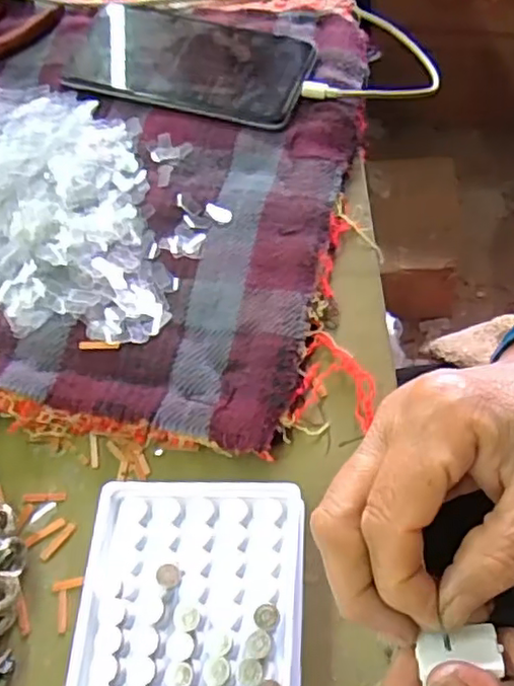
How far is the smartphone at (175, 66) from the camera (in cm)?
43.0
